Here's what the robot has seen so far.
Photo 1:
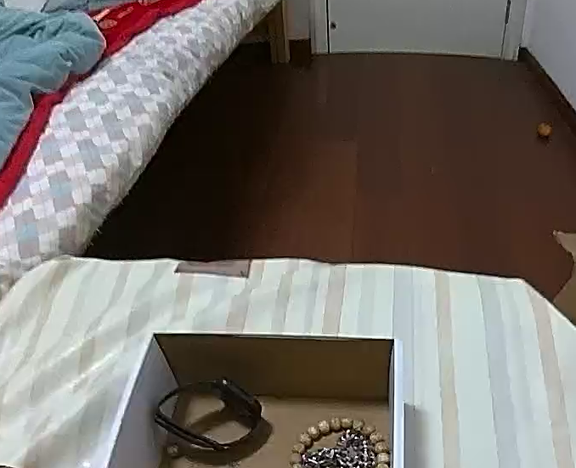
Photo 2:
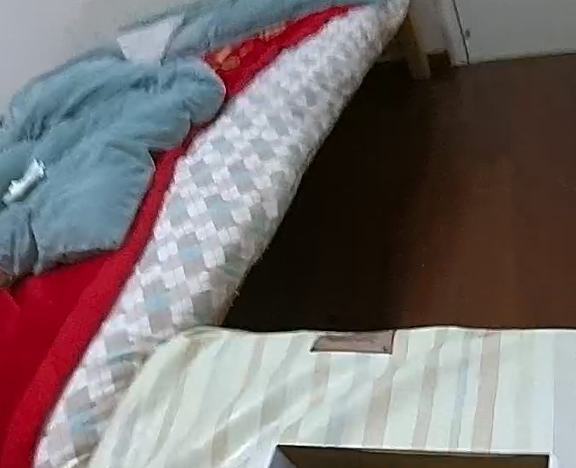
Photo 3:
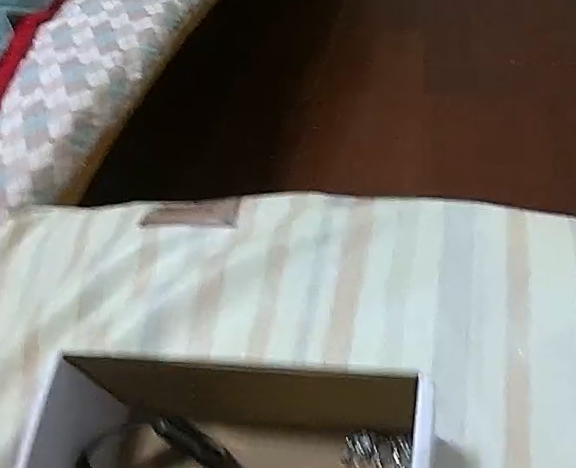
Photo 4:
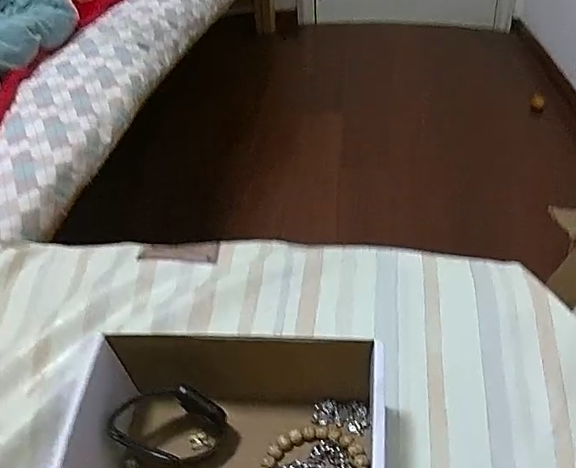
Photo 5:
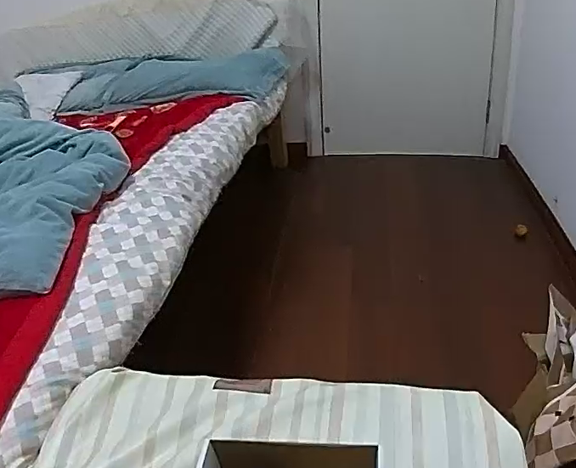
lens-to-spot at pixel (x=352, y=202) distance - 208 centimeters
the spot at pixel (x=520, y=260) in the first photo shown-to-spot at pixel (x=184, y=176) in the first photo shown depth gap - 41 centimeters
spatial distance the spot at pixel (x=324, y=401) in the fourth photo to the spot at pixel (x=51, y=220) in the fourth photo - 46 centimeters
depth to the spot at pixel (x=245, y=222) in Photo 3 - 34 centimeters
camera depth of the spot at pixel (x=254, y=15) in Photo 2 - 176 centimeters
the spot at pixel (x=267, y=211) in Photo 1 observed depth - 135 centimeters
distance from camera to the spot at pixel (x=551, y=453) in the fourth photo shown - 28 centimeters
